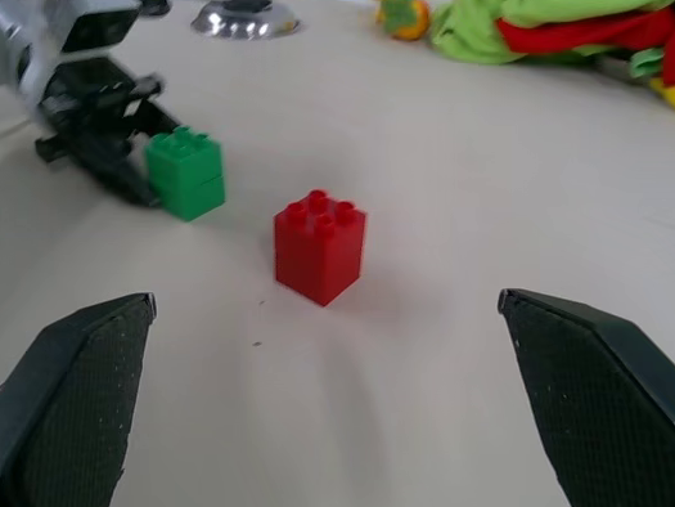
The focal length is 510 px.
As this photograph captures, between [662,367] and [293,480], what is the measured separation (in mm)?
137

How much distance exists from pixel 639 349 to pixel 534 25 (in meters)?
0.56

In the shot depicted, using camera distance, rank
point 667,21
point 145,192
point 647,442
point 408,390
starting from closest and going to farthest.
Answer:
point 647,442 → point 408,390 → point 145,192 → point 667,21

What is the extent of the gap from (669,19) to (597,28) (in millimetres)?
58

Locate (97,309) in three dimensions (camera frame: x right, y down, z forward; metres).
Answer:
(-0.040, 0.009, 0.082)

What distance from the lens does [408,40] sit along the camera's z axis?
2.109 ft

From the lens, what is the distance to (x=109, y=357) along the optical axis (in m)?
0.08

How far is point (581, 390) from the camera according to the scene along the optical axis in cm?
7.6

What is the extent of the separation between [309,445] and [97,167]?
219 millimetres

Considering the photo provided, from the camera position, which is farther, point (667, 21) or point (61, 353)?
point (667, 21)

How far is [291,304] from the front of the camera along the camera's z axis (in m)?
0.25

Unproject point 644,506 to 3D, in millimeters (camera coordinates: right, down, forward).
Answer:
(38, 32, 64)

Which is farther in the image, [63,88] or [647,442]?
[63,88]

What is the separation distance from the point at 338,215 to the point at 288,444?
103mm

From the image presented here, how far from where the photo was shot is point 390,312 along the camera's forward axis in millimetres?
247

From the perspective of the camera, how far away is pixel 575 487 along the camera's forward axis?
0.08 m

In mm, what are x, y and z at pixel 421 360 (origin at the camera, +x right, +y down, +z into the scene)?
(36, 47, 222)

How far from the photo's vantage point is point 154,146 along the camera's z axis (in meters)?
0.28

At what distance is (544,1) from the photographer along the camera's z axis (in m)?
0.53

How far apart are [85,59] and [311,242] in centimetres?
20.2

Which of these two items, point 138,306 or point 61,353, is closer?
point 61,353

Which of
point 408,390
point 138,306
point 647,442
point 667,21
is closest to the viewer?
point 647,442

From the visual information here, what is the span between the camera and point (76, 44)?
0.925ft
